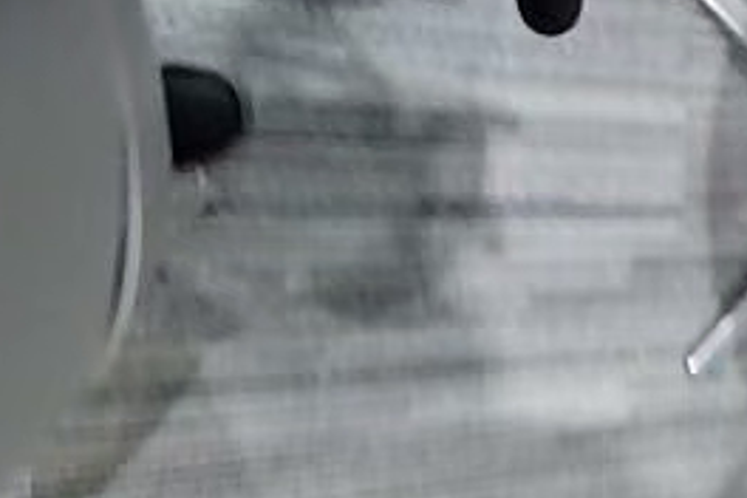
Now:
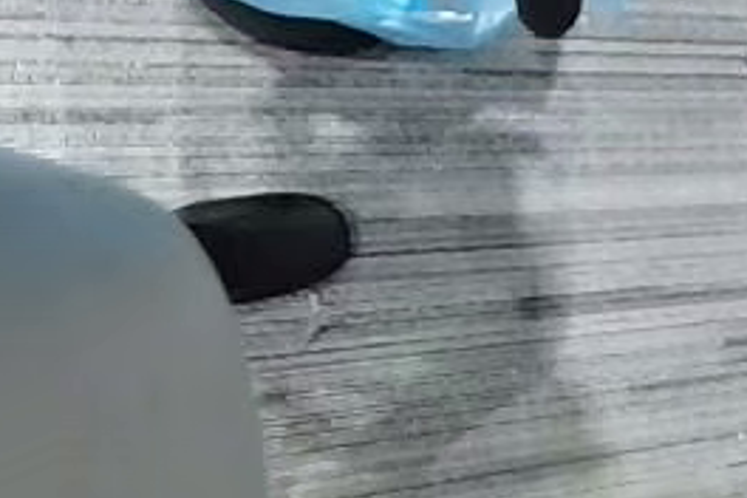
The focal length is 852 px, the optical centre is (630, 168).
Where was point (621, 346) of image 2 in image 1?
[525, 255]
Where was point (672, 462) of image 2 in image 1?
[569, 376]
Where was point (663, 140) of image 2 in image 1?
[584, 50]
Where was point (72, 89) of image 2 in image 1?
out of view
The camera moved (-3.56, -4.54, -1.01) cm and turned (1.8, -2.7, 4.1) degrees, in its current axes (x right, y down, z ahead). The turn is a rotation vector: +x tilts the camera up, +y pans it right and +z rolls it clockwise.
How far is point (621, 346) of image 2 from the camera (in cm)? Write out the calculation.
Same point in image 1: (525, 255)
Lens distortion: small
Without the rotation = (525, 255) rotated by (-1.8, 2.7, -4.1) degrees = (573, 288)
Shift in y = 288 - 346 = -58 px
Pixels from centre = 288 - 168 = 120 px
Depth = (focal length × move down - pixels from centre × move ahead) / shift = (852 × (-4.54) - 120 × (-1.01)) / (-58) = (-3868.08 - (-121.2)) / (-58) = -3746.88 / (-58) = 64.6 cm
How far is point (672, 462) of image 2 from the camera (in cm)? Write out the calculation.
Same point in image 1: (569, 376)
Lens distortion: small
Without the rotation = (569, 376) rotated by (-1.8, 2.7, -4.1) degrees = (625, 407)
Shift in y = 407 - 462 = -55 px
Pixels from centre = 407 - 168 = 239 px
Depth = (focal length × move down - pixels from centre × move ahead) / shift = (852 × (-4.54) - 239 × (-1.01)) / (-55) = (-3868.08 - (-241.39)) / (-55) = -3626.69 / (-55) = 65.9 cm
